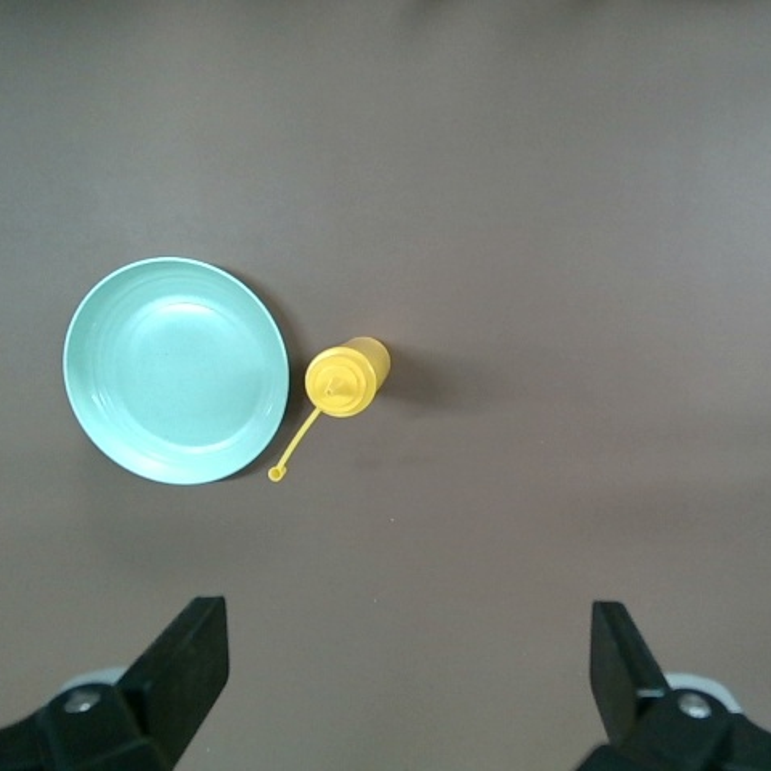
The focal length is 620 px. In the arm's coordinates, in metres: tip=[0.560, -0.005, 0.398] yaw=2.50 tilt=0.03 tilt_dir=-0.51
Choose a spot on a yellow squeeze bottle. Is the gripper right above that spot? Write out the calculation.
Yellow squeeze bottle: pixel (344, 379)
Going straight down, the gripper lands at: (452, 401)
Offset right in the image: about -0.066 m
Offset up in the image: about 0.035 m
Image right, in the arm's axes = (cos(yaw), sin(yaw)) = (cos(2.50), sin(2.50)) = (-0.801, 0.598)
Image up, in the arm's axes = (-sin(yaw), cos(yaw)) = (-0.598, -0.801)
Move = offset right * image right + offset up * image up = -0.066 * (-0.801, 0.598) + 0.035 * (-0.598, -0.801) = (0.032, -0.068) m
Target = tip + move = (0.560, -0.005) + (0.032, -0.068) = (0.592, -0.073) m
Length of the move = sqrt(0.032^2 + (-0.068)^2) = 0.075 m
Lined up (within 0.02 m)? 0.075 >= 0.02, so no
